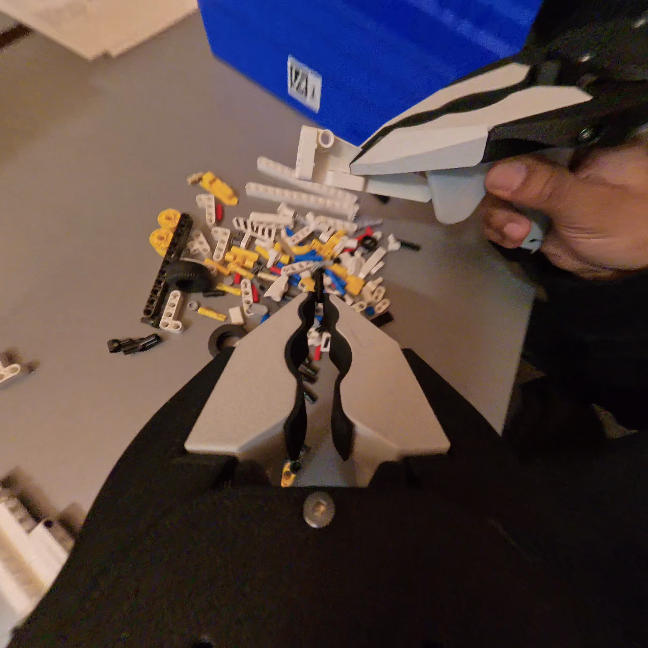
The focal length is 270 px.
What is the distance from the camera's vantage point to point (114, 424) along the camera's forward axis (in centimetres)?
18.3

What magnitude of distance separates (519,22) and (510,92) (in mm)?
269

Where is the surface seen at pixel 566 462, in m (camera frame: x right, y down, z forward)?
(0.201, 0.115, 0.225)

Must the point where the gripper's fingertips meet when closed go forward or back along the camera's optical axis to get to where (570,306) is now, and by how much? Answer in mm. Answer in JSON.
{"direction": "forward", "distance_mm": 70}

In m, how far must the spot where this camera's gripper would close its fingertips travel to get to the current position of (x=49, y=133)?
0.312

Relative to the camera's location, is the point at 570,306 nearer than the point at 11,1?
Yes

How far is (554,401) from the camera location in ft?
0.965

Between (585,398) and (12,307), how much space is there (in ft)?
1.680

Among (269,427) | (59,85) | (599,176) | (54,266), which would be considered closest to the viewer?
(269,427)

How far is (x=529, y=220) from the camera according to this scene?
0.175 meters

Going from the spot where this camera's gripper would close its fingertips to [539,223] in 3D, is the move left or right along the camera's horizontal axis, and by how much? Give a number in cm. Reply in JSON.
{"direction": "right", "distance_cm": 14.7}

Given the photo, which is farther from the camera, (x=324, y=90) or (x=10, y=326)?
(x=324, y=90)

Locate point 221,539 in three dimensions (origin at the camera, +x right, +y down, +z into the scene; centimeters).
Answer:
(-1.8, 3.7, 4.6)

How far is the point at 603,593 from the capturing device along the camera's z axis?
16.4cm

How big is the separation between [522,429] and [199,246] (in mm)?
359

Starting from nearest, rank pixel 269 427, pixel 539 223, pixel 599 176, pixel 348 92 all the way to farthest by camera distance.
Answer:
pixel 269 427
pixel 599 176
pixel 539 223
pixel 348 92

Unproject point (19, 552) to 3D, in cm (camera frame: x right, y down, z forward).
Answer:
(-17.0, 12.8, 15.2)

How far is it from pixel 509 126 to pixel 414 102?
0.138 metres

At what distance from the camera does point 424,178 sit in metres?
0.161

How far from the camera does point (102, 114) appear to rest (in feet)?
0.865

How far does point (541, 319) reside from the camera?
0.274 m

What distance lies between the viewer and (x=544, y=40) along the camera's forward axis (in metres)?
1.439

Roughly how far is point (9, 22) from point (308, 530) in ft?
1.755

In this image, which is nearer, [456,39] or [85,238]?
[85,238]

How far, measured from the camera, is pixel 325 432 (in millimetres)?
200

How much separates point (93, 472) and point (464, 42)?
1.765ft

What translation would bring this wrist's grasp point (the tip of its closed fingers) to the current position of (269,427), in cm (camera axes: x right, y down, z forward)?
(-1.4, 4.1, -8.4)
